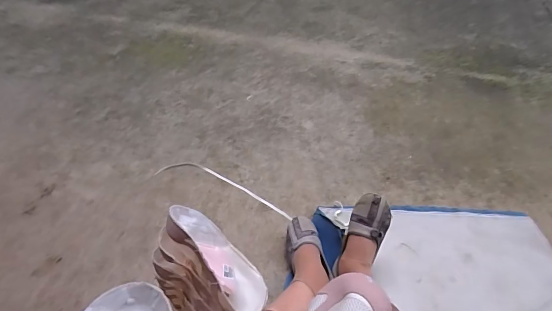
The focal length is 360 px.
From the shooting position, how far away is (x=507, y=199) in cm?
105.7

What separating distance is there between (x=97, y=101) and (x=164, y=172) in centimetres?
44.4

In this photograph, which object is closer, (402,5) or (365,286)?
(365,286)

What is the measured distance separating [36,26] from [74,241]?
47.48 inches

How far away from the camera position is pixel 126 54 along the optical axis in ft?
4.96

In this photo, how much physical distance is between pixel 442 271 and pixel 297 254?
14.29 inches

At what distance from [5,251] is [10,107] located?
0.57 m

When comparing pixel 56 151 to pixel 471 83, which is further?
pixel 471 83

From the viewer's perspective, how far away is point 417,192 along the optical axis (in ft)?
3.44

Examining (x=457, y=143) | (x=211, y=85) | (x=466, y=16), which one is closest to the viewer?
(x=457, y=143)

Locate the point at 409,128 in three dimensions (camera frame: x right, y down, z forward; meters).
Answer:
(0.476, -0.095, 1.277)

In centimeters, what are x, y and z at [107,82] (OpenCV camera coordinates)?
(-63.3, -27.3, 134.7)

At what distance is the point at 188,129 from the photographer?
1201 millimetres

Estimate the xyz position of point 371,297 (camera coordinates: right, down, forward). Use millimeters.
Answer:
(116, 173, 436)

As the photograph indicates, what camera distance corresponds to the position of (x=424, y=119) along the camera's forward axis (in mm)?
1316

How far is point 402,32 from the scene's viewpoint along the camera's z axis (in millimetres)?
1840

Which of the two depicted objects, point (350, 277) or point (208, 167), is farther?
point (208, 167)

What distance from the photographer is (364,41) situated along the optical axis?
5.601 feet

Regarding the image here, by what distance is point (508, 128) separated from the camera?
4.251 ft

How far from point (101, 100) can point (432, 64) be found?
4.520ft

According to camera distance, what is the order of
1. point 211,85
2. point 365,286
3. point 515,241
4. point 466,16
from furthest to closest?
point 466,16 → point 211,85 → point 515,241 → point 365,286

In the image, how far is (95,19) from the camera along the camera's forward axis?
1669 mm

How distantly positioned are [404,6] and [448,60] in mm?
683
